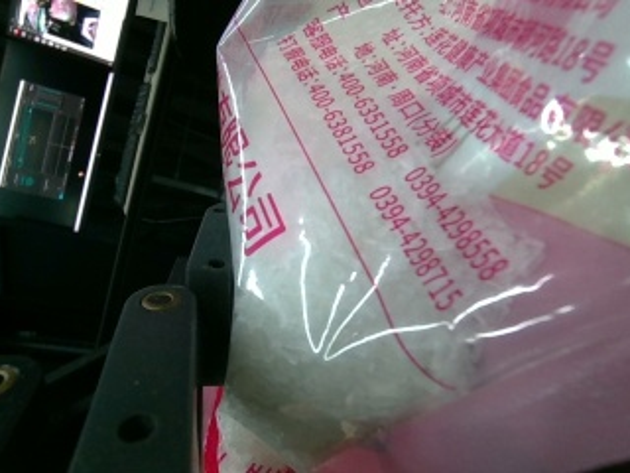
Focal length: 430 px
pixel <217, 196> depth (from camera):
173 cm
pixel <63, 235> distance from lens:
152 cm
pixel <178, 60> distance from viewpoint:
123 cm
pixel <36, 135> z-depth:
144 cm
pixel <28, 60> camera distance:
141 cm
depth reading for pixel <138, 85>:
161 cm
pixel <48, 235> z distance from camera:
151 cm
Euclidean distance pixel <178, 60> to pixel <36, 135>:
65 cm
